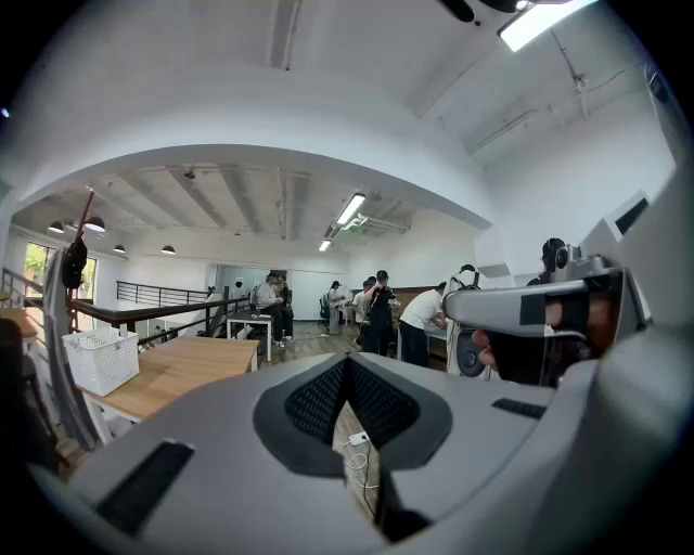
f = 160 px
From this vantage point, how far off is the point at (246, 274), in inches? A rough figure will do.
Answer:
Its depth is about 218 in.
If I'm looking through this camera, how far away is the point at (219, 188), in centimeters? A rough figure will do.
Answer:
Approximately 307 cm.
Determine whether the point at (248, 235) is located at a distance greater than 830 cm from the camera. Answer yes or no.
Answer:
no
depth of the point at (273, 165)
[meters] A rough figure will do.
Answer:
Roughly 1.00 m.
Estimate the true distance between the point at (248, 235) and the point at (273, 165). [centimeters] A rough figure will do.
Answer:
Around 554 cm, point to point.
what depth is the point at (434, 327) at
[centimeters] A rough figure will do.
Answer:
It's roughly 212 cm from the lens.
